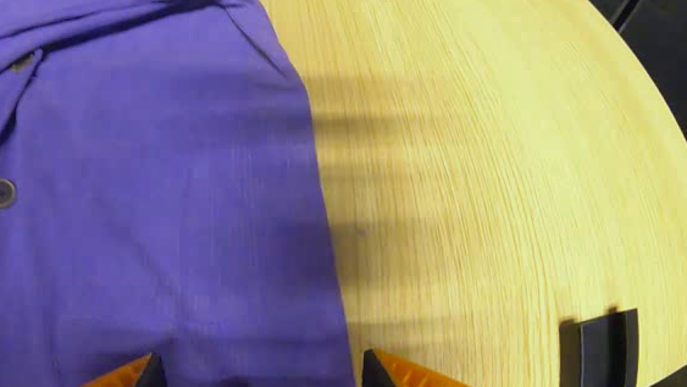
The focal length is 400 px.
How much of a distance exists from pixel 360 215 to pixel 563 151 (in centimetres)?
15.7

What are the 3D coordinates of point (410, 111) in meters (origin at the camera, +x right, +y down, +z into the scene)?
(0.043, -0.056, 0.235)

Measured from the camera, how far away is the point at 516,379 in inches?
6.74

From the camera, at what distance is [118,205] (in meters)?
0.175

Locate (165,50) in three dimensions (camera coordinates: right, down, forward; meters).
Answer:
(-0.114, -0.111, 0.229)

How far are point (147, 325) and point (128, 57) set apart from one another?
0.197 m

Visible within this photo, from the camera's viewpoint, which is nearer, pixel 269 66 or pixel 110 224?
pixel 110 224

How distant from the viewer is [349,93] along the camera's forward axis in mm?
236

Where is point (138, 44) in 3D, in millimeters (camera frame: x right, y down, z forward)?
(-137, -121, 230)

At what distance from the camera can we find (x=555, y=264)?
20.2 cm

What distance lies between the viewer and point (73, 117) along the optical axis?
0.194 metres

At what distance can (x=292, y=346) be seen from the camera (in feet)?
0.525

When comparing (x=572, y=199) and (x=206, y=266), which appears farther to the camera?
(x=572, y=199)

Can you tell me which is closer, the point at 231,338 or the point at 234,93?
the point at 231,338

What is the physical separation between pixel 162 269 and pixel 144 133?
0.294ft

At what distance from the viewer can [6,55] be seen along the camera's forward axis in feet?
0.663

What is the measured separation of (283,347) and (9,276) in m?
0.147

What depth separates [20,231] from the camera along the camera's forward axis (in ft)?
0.510

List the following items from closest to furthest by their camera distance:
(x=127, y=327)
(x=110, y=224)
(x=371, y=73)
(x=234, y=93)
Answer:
1. (x=127, y=327)
2. (x=110, y=224)
3. (x=234, y=93)
4. (x=371, y=73)

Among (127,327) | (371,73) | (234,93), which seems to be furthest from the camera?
(371,73)

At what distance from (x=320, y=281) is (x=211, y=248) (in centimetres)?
5.4

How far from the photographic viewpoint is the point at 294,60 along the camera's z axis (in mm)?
244

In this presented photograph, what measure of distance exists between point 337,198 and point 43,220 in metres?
0.157
